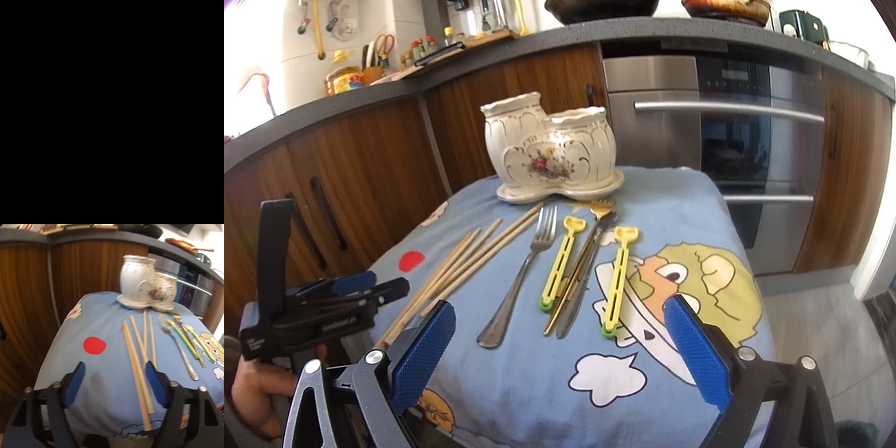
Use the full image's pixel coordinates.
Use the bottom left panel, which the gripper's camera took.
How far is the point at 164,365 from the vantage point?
5.84 inches

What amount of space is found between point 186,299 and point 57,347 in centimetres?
74.2

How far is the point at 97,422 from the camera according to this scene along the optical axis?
8.4 centimetres

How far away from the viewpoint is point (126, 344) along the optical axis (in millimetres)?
180

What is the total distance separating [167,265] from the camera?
41.0 cm

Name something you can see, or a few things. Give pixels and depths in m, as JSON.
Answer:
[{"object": "blue cartoon cloth", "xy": [98, 389], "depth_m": 0.116}, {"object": "cream two-pot ceramic holder", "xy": [146, 290], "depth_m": 0.241}, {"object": "steel fork", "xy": [179, 348], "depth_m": 0.179}]

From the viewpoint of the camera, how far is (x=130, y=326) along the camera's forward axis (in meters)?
0.222

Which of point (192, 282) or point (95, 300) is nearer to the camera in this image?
point (95, 300)

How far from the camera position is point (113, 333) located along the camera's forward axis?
199 mm

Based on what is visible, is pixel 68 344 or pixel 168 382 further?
pixel 68 344

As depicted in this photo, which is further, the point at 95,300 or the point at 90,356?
the point at 95,300

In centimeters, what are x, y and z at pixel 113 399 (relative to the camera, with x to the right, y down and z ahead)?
(0.2, 7.3, 10.7)

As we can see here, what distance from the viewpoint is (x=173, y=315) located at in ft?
0.968

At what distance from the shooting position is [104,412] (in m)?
0.094

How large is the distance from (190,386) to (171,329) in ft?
0.497

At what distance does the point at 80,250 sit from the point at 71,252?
46 millimetres

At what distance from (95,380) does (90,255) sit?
489 millimetres

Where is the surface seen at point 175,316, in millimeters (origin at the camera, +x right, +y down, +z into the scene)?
(179, -56, 259)
